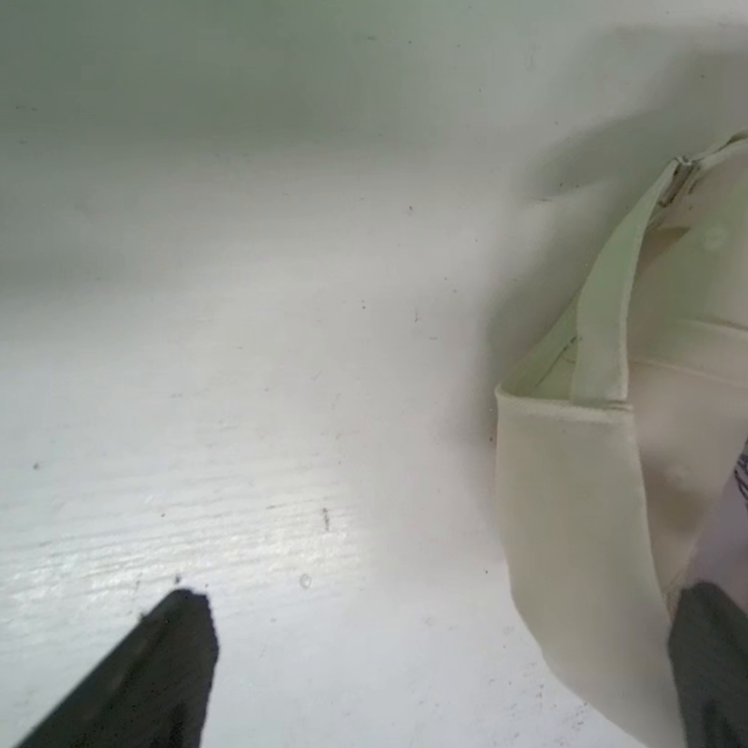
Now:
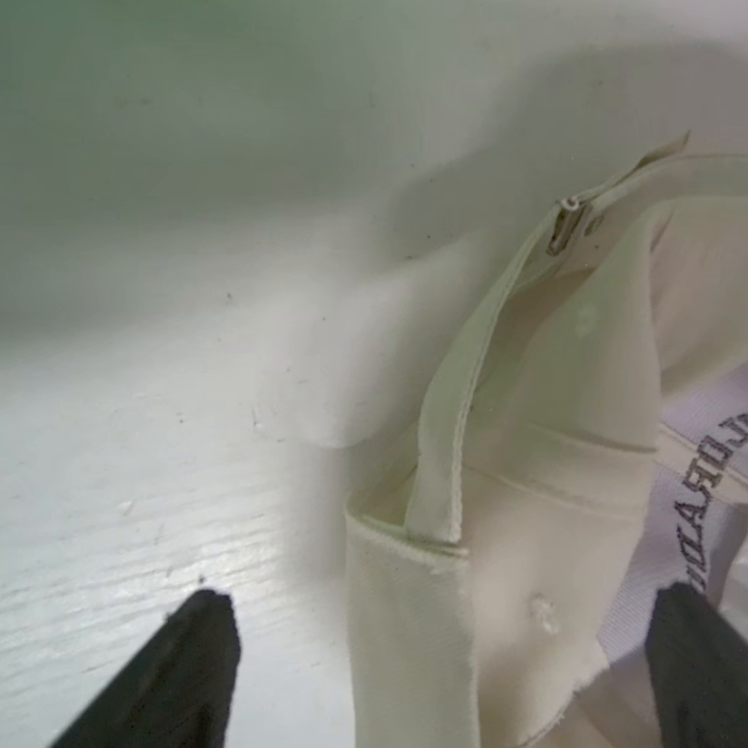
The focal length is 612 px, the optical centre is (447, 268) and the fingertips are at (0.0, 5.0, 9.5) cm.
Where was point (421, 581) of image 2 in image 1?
[591, 435]
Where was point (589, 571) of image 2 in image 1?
[724, 432]
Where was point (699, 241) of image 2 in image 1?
out of view
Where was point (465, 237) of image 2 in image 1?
[590, 186]
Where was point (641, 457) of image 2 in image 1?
out of view
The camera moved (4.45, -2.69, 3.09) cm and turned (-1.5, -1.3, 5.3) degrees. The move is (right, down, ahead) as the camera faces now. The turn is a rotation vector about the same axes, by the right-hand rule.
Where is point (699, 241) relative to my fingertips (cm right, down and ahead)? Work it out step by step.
Match in image 1: out of view, so can't triangulate
Estimated depth ≈ 15.1 cm
Right of the camera = (x - centre x) × depth / focal length = (699 - 447) × 15.1 / 612 = 6.2 cm
Down from the camera = (y - centre y) × depth / focal length = (241 - 268) × 15.1 / 612 = -0.7 cm
From the fingertips = (right, down, depth) - fingertips = (6.2, -0.7, 15.1) - (0.0, 5.0, 9.5) = (6.2, -5.7, 5.6) cm
Between the fingers? no
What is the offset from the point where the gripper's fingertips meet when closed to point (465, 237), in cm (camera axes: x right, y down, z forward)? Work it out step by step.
Match in image 1: (590, 186)
Lens distortion: small
Corrected for the turn = (590, 186) rotated by (1.5, 1.3, -5.3) degrees = (596, 156)
Parallax in x = 596 - 465 = 131 px
Pixels from centre = 596 - 447 = 149 px
Depth = (focal length × move right - pixels from centre × move ahead) / parallax = (612 × 4.45 - 149 × 3.09) / 131 = (2723.4 - 460.41) / 131 = 2262.99 / 131 = 17.3 cm
Right of the camera = (x - centre x) × depth / focal length = (465 - 447) × 17.3 / 612 = 0.5 cm
Down from the camera = (y - centre y) × depth / focal length = (237 - 268) × 17.3 / 612 = -0.9 cm
From the fingertips = (right, down, depth) - fingertips = (0.5, -0.9, 17.3) - (0.0, 5.0, 9.5) = (0.5, -5.9, 7.8) cm
Between the fingers? no
